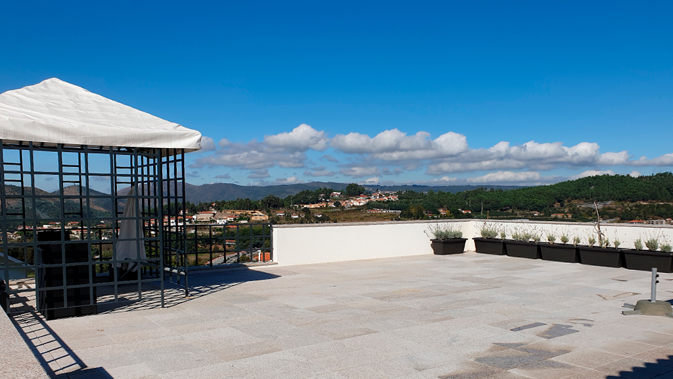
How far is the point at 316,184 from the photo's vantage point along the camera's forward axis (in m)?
26.5

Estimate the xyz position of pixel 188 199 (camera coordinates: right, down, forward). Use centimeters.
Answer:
(-244, 16, 779)

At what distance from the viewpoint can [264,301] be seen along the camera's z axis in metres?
6.82

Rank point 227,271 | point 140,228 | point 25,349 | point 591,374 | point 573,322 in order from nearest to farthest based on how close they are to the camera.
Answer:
point 25,349, point 591,374, point 573,322, point 140,228, point 227,271

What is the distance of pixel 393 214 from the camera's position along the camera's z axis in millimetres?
18172

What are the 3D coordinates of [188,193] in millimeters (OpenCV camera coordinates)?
(-2364, 68, 7547)

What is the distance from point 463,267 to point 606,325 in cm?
483

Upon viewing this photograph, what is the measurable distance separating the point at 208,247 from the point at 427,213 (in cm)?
773

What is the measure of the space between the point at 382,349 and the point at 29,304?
5.12 meters

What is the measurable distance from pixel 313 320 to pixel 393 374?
6.50 ft

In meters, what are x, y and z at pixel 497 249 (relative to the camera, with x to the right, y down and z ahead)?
(4.25, 1.57, 12.52)

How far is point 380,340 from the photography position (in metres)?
4.86

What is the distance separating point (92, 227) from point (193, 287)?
225cm

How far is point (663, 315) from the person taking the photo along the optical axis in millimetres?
5816

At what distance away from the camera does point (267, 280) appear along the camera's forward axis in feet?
28.4

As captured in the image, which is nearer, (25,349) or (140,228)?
(25,349)

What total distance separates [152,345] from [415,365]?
102 inches

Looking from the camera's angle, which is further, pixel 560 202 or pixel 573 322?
pixel 560 202

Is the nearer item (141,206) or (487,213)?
(141,206)

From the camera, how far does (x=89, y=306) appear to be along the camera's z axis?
602 cm

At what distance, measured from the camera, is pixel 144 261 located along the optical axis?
21.8 ft

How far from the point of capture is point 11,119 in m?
5.31

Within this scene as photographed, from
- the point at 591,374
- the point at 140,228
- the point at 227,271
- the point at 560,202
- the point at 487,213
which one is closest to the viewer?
the point at 591,374
